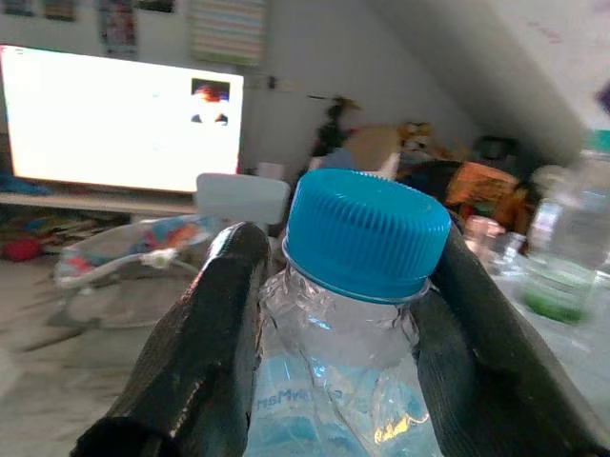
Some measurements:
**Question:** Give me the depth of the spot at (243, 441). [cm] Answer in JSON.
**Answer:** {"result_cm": 6.6}

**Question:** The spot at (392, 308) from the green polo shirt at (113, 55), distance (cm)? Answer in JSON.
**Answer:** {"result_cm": null}

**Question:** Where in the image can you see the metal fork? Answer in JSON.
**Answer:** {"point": null}

